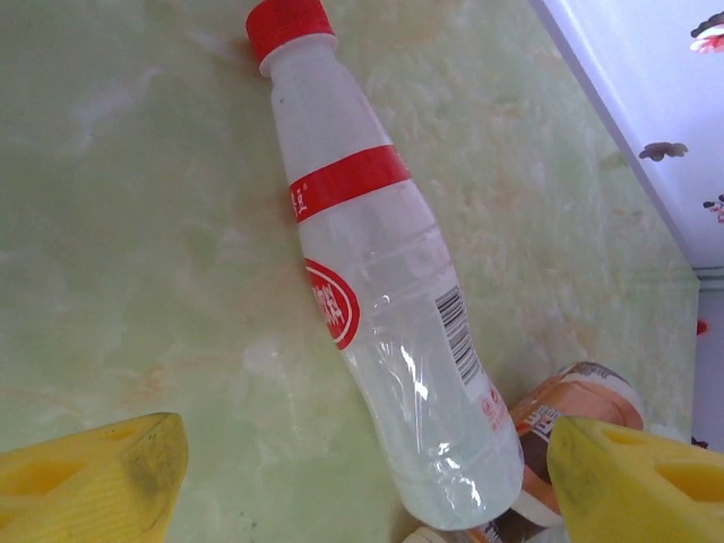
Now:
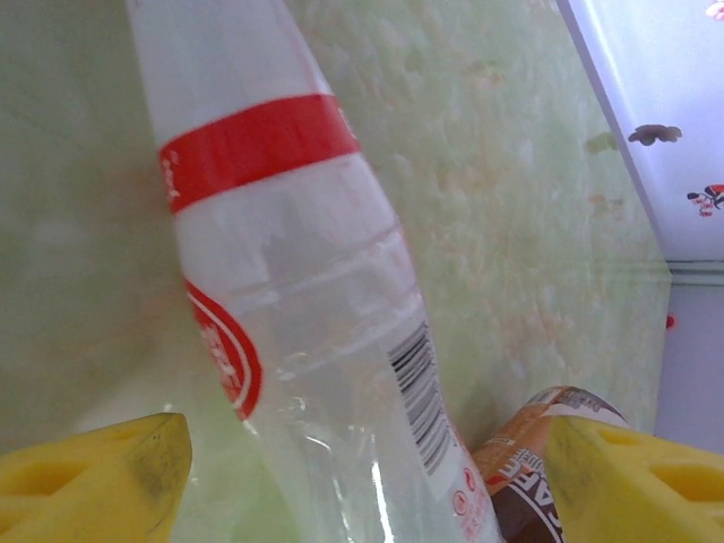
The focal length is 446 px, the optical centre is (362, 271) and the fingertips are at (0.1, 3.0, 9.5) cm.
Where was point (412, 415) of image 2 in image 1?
[452, 343]
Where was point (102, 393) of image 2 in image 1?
[255, 334]
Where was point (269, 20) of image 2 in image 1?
[354, 107]
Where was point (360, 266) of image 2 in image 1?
[415, 247]
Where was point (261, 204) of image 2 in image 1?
[355, 211]
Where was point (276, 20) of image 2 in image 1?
[358, 106]
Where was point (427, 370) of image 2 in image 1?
[460, 316]
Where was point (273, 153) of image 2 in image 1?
[360, 182]
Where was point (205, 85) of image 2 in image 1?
[320, 147]
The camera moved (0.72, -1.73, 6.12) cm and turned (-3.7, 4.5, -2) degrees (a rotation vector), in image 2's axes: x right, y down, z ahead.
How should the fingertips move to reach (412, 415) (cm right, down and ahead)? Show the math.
In image 1: (452, 343)
Lens distortion: small
Without the rotation = (452, 343) rotated by (3.7, -4.5, 2) degrees = (413, 315)
Disparity in y = 315 − 415 = -100 px
Pixels from centre = 315 − 271 = 44 px
Depth = (focal length × move down − pixels from centre × move ahead) ÷ disparity = (446 × (-1.73) − 44 × 6.12) ÷ (-100) = (-771.58 − 269.28) ÷ (-100) = -1040.86 ÷ (-100) = 10.4 cm
Right of the camera = (x − centre x) × depth ÷ focal length = (412 − 362) × 10.4 ÷ 446 = 1.2 cm
Down from the camera = (y − centre y) × depth ÷ focal length = (415 − 271) × 10.4 ÷ 446 = 3.4 cm
Offset = (right, down, depth) − fingertips = (1.2, 3.4, 10.4) − (0.1, 3.0, 9.5) = (1.1, 0.4, 0.9) cm
Between the fingers? maybe
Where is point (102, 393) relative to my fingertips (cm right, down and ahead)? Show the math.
In image 1: (255, 334)
Lens distortion: small
Without the rotation = (255, 334) rotated by (3.7, -4.5, 2) degrees = (216, 301)
Disparity in x = 216 − 102 = 114 px
Pixels from centre = 216 − 362 = -146 px
Depth = (focal length × move right − pixels from centre × move ahead) ÷ disparity = (446 × 0.72 − (-146) × 6.12) ÷ 114 = (321.12 − (-893.52)) ÷ 114 = 1214.64 ÷ 114 = 10.7 cm
Right of the camera = (x − centre x) × depth ÷ focal length = (102 − 362) × 10.7 ÷ 446 = -6.2 cm
Down from the camera = (y − centre y) × depth ÷ focal length = (393 − 271) × 10.7 ÷ 446 = 2.9 cm
Offset = (right, down, depth) − fingertips = (-6.2, 2.9, 10.7) − (0.1, 3.0, 9.5) = (-6.3, -0.1, 1.2) cm
Between the fingers? no
